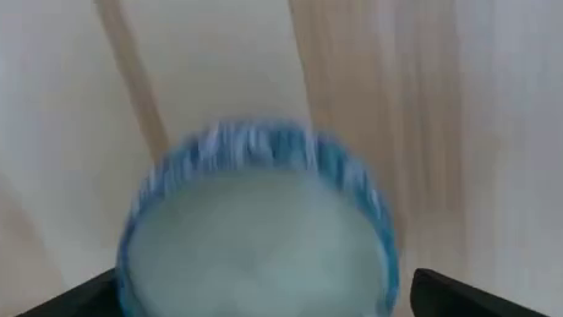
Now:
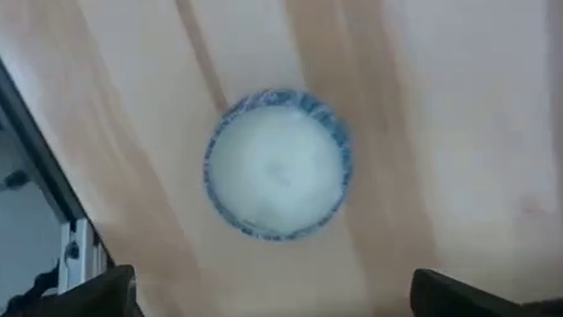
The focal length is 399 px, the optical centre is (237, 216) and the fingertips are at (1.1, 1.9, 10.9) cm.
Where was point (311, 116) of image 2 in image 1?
[343, 188]
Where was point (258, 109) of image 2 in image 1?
[232, 170]
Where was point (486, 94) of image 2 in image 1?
out of view
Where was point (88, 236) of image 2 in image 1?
out of view
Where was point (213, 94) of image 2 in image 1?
[147, 126]
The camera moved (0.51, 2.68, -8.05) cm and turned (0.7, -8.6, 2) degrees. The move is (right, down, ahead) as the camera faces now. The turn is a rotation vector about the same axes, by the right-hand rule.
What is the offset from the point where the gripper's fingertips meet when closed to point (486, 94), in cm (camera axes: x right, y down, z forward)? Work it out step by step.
In image 1: out of view, so can't triangulate
Depth ≈ 15.4 cm
Right of the camera = (x - centre x) × depth / focal length = (486 - 237) × 15.4 / 399 = 9.6 cm
Down from the camera = (y - centre y) × depth / focal length = (94 - 216) × 15.4 / 399 = -4.7 cm
Offset = (right, down, depth) - fingertips = (9.6, -4.7, 15.4) - (1.1, 1.9, 10.9) = (8.5, -6.6, 4.5) cm
If I closed now, would that point be between the fingertips? no
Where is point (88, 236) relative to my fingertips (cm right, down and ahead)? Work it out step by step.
In image 1: out of view, so can't triangulate
Depth ≈ 22.0 cm
Right of the camera = (x - centre x) × depth / focal length = (88 - 237) × 22.0 / 399 = -8.2 cm
Down from the camera = (y - centre y) × depth / focal length = (236 - 216) × 22.0 / 399 = 1.1 cm
Offset = (right, down, depth) - fingertips = (-8.2, 1.1, 22.0) - (1.1, 1.9, 10.9) = (-9.3, -0.8, 11.1) cm
If I closed now, would that point be between the fingertips? no
